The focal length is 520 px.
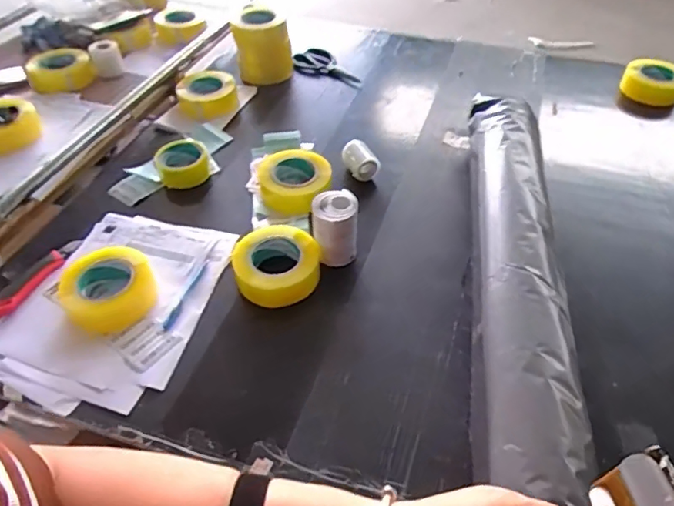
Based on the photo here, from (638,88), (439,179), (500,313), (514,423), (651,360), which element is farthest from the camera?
(638,88)

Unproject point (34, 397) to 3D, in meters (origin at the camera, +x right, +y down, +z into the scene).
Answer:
(-0.405, 0.193, 0.697)

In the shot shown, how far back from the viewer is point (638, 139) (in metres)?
1.12

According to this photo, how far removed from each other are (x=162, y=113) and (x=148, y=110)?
3.3cm

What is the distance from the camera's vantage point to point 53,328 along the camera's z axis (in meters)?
0.79

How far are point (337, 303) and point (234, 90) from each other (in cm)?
63.6

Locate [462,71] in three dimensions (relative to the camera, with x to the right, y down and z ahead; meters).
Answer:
(0.306, -0.444, 1.272)

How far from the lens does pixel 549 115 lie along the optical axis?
1.15 metres

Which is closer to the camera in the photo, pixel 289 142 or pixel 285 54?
pixel 289 142

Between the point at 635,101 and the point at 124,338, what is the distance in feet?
3.92

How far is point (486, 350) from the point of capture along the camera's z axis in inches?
25.23

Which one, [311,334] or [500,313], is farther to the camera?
[311,334]

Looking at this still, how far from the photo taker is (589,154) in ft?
3.60

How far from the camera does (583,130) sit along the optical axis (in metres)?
1.14

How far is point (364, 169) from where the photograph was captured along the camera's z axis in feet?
3.20

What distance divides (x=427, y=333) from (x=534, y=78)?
2.723 ft

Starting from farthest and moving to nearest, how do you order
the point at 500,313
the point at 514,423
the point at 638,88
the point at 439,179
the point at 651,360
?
the point at 638,88
the point at 439,179
the point at 651,360
the point at 500,313
the point at 514,423

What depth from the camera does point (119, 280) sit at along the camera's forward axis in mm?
832

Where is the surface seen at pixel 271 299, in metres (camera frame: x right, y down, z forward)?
(-0.098, 0.070, 0.781)

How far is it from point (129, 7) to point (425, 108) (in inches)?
36.24

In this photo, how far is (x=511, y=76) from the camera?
4.119 feet

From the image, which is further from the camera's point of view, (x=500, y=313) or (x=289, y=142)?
(x=289, y=142)

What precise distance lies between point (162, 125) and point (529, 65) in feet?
2.96
